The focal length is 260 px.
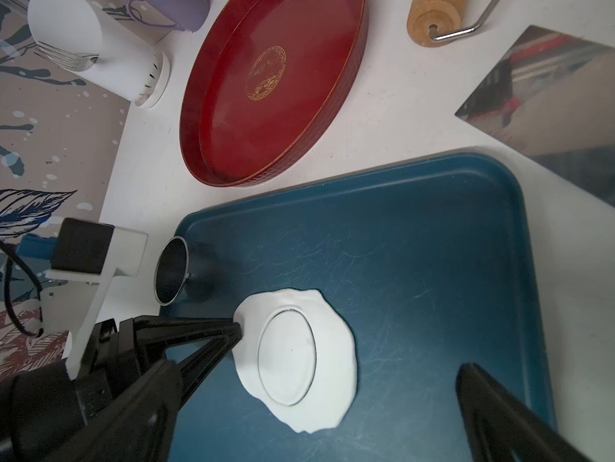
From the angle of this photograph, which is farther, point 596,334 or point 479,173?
point 479,173

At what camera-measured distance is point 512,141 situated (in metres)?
0.158

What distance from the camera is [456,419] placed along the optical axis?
145mm

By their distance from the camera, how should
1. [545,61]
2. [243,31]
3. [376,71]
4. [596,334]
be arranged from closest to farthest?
[596,334] < [545,61] < [376,71] < [243,31]

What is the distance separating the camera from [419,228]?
0.590ft

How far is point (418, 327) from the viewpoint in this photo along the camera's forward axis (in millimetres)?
167

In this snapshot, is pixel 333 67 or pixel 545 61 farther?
pixel 333 67

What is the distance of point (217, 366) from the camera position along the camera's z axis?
0.274 metres

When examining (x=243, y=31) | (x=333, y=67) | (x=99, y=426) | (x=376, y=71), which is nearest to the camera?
(x=99, y=426)

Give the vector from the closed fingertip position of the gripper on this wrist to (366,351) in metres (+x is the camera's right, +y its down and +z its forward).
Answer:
(0.034, 0.031, 0.089)

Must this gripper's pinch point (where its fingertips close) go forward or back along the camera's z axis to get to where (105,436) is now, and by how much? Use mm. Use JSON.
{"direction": "back", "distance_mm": 32}

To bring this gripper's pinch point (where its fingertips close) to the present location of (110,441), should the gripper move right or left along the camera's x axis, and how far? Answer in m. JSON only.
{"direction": "left", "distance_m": 0.055}

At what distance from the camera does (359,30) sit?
22.6 cm

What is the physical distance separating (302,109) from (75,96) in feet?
2.123

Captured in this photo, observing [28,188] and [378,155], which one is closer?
[378,155]

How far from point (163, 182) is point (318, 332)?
381 mm

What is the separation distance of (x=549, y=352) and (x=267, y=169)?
0.809 ft

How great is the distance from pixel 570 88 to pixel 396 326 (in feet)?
0.584

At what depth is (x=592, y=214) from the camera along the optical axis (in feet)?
0.422

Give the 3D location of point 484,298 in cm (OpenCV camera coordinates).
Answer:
(10.8, 3.8, 14.8)

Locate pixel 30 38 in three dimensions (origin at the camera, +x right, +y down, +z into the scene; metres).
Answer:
(-0.565, -0.368, 0.580)

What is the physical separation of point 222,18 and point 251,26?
4.9 centimetres

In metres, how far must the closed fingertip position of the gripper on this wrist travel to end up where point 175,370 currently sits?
0.056

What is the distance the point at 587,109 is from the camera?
13.8cm

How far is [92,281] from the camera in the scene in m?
0.187

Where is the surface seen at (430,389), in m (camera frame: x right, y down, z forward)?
(0.077, 0.092, 0.156)

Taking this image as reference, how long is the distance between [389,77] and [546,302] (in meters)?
0.199
